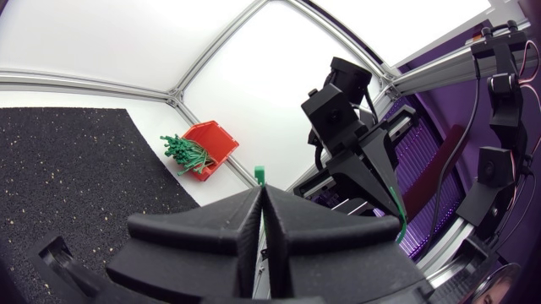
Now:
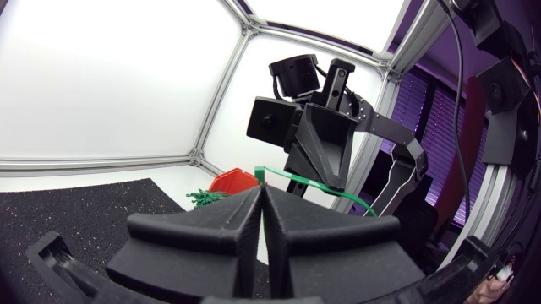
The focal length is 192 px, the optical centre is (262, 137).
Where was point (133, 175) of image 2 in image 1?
[109, 102]
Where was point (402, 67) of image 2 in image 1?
[404, 89]
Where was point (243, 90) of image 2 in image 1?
[244, 47]
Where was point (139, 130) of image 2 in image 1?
[129, 56]
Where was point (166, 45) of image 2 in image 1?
out of view
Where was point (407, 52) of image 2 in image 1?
[415, 80]
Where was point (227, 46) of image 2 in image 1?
[245, 0]
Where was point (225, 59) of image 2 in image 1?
[238, 11]
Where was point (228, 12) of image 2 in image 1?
out of view
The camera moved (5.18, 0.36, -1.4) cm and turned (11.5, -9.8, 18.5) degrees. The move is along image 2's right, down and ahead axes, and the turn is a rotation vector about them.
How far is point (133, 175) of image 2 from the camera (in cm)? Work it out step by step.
In image 1: (109, 102)
Lens distortion: too large to triangulate
Depth: about 55.8 cm
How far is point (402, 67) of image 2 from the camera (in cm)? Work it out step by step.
In image 1: (404, 89)
Lens distortion: too large to triangulate
Depth: about 55.6 cm
